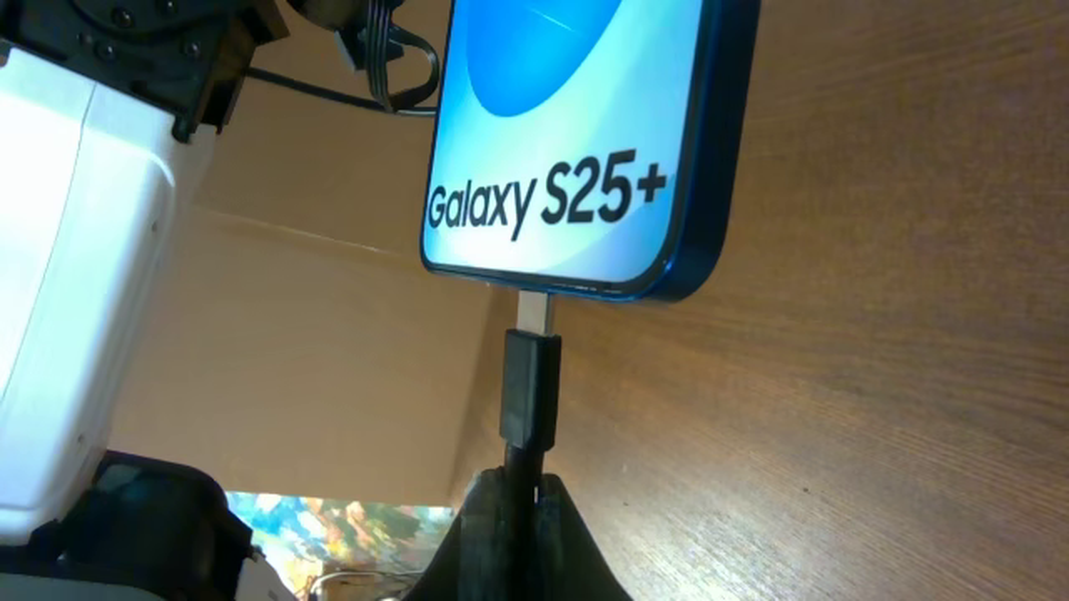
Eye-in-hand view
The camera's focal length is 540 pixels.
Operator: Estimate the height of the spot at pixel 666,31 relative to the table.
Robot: approx. 0.249 m
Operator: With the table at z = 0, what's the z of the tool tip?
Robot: approx. 0.240 m
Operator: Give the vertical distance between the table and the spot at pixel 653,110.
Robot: approx. 0.248 m
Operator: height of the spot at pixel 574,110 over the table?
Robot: approx. 0.252 m
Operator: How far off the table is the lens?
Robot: approx. 0.283 m
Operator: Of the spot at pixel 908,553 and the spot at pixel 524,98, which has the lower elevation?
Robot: the spot at pixel 908,553
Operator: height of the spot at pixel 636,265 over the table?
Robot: approx. 0.246 m
